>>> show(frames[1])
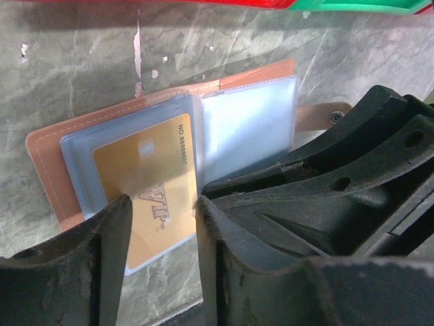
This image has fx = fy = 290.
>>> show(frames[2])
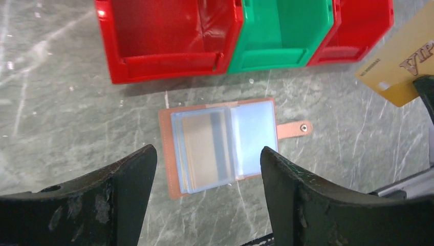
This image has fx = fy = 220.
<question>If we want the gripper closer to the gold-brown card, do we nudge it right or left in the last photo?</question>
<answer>Right.</answer>
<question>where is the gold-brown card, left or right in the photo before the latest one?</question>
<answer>Left.</answer>
